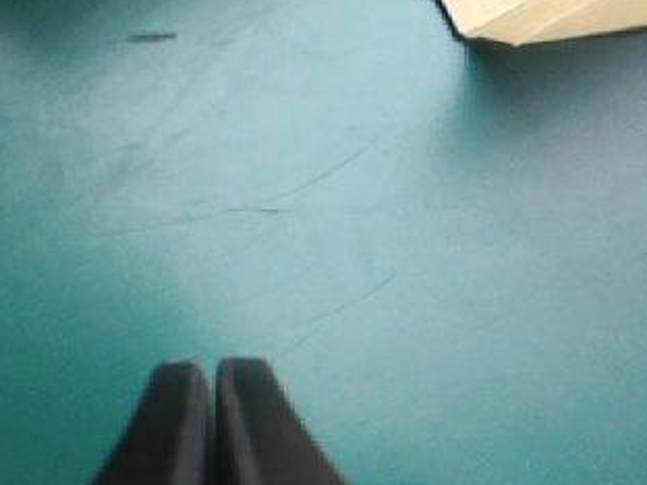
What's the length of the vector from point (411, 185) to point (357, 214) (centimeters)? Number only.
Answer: 1.3
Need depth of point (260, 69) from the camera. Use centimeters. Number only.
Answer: 20.2
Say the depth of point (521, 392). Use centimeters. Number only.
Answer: 20.9
